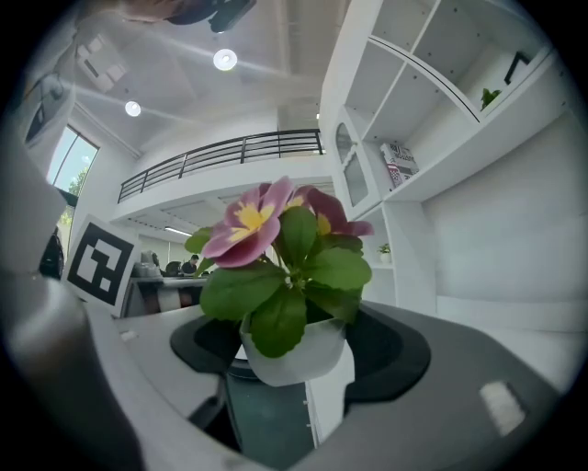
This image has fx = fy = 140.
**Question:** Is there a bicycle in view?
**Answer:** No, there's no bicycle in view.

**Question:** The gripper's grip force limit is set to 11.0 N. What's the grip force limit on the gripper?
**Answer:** The gripper's grip force limit is 11.0 N.

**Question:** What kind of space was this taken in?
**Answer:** It's a bright, white indoor room with built-in shelving and a railed upper level.

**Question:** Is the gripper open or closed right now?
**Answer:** It's partly open, with its dark fingers on either side of a potted plant.

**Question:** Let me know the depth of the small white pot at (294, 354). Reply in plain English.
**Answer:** In this image, the depth of the small white pot at (294, 354) is roughly 0.06 m.

